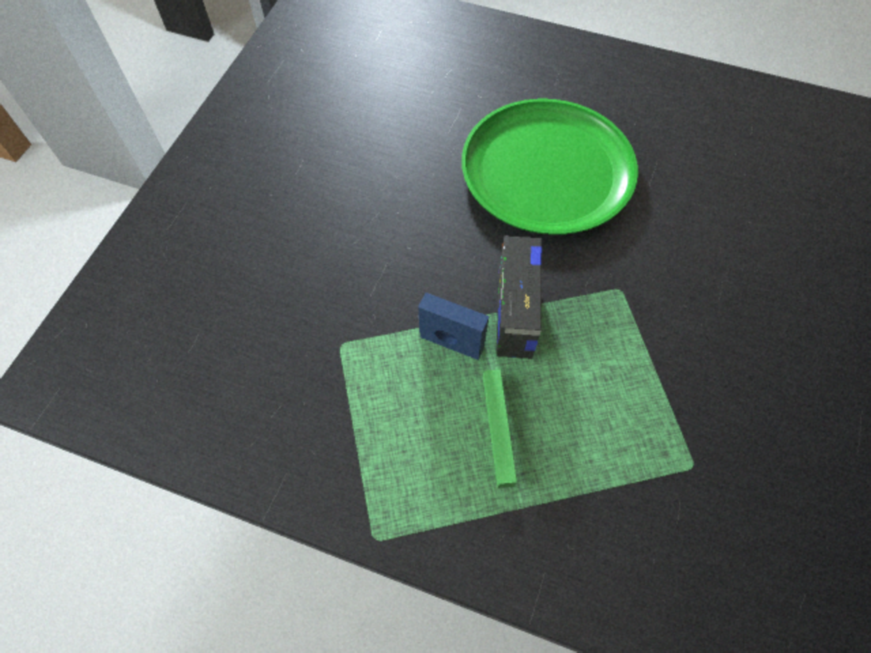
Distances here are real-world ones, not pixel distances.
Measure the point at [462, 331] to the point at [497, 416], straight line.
~10 cm.
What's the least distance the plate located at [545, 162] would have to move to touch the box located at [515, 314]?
~5 cm.
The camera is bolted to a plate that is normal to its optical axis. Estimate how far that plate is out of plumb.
~62°.
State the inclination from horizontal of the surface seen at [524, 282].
~0°.
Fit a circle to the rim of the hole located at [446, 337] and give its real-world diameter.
~3 cm.
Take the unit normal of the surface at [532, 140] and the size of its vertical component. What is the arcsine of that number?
~90°.
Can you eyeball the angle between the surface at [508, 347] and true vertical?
~0°.
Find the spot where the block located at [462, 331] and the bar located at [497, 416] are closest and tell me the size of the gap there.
~2 cm.
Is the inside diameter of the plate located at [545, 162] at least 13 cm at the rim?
Yes.
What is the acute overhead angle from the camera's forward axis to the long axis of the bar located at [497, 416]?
~5°.
